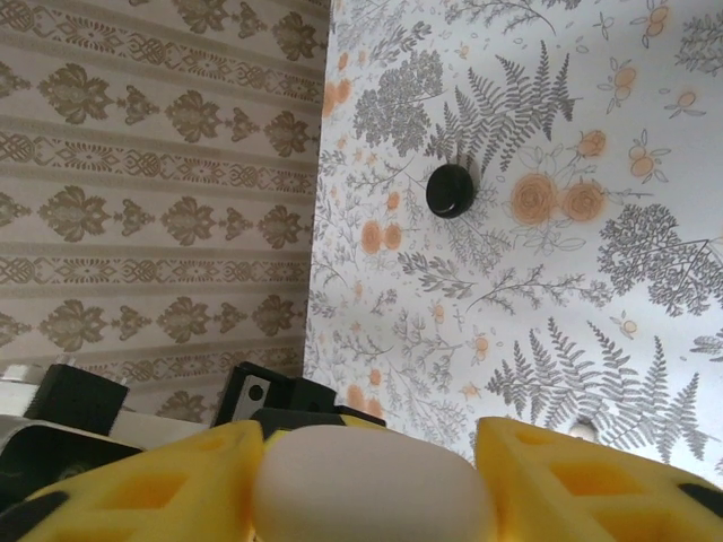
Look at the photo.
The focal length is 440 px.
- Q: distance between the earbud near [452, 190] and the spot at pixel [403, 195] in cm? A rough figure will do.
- approximately 9 cm
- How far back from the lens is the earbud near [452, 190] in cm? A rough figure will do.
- approximately 39 cm
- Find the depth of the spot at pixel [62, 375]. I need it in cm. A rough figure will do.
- approximately 13 cm
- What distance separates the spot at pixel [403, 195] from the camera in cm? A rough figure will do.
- approximately 47 cm
